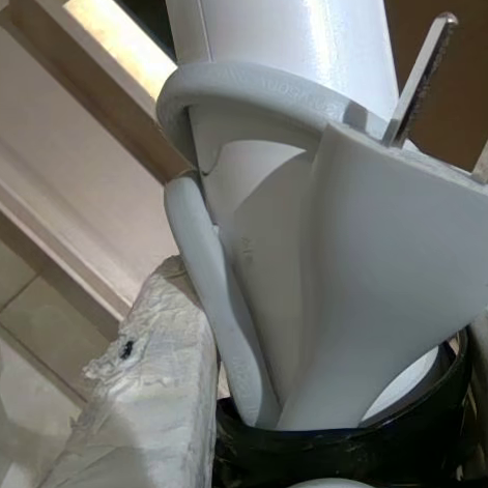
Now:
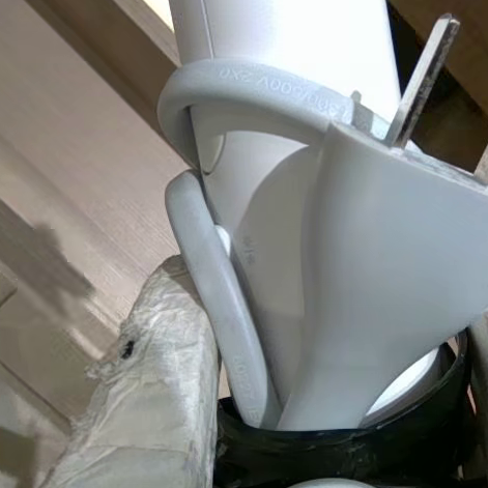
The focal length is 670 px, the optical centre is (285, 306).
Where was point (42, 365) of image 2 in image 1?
[49, 342]
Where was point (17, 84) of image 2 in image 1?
[42, 132]
